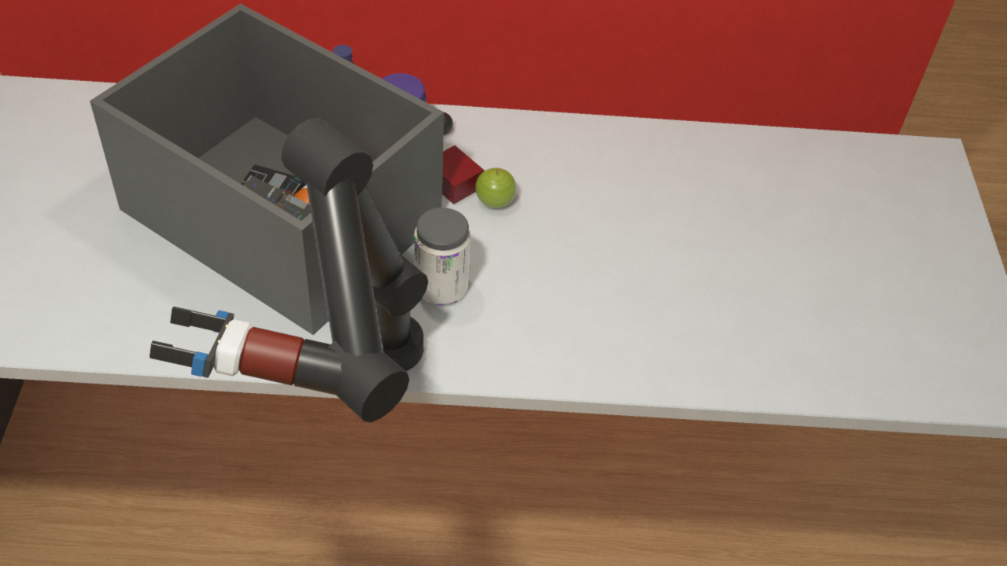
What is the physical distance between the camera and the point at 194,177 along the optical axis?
1.583 metres

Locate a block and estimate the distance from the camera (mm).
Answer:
(459, 174), 1834 mm

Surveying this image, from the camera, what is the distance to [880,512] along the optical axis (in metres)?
2.402

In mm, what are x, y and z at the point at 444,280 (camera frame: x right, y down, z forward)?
(-84, -4, 1661)

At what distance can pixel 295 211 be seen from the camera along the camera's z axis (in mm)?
1704

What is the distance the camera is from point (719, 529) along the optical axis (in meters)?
2.354

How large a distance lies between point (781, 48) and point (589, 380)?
918mm

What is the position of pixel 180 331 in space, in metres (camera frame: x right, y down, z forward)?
(-0.461, 0.069, 1.652)

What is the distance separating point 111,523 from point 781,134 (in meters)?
1.482

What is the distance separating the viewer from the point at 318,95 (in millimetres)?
1803

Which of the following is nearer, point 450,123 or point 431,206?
point 431,206

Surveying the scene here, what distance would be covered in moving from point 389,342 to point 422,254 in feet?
0.446

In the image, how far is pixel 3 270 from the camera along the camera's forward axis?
67.19 inches

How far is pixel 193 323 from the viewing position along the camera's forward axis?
1.288 m

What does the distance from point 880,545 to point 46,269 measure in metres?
1.673

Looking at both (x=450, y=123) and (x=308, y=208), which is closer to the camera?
(x=308, y=208)

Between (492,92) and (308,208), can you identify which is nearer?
(308,208)

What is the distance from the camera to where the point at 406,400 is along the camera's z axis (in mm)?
1625
